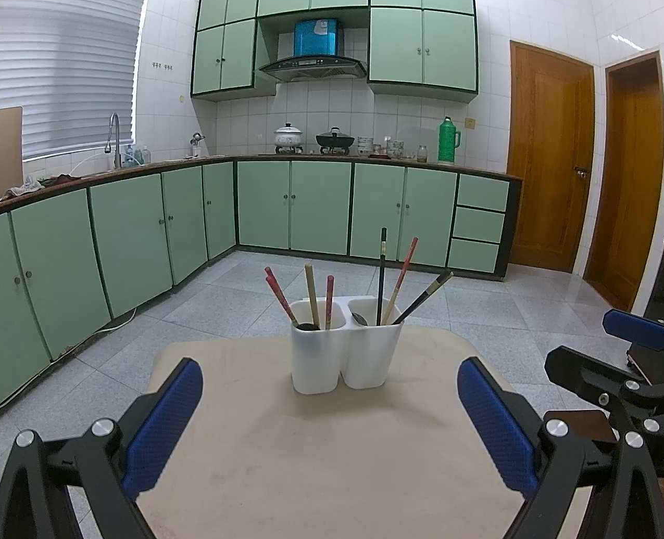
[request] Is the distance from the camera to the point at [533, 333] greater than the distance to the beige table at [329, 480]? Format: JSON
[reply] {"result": true}
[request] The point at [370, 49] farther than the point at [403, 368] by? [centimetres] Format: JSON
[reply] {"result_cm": 137}
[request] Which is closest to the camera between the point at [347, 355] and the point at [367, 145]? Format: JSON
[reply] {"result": "point at [347, 355]"}
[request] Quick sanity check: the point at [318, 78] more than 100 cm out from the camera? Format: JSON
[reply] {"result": true}
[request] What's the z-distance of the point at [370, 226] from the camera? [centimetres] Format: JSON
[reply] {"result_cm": 225}
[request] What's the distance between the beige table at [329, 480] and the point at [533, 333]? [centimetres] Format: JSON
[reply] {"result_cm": 162}
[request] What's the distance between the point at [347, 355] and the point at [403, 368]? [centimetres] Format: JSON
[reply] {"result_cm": 13}
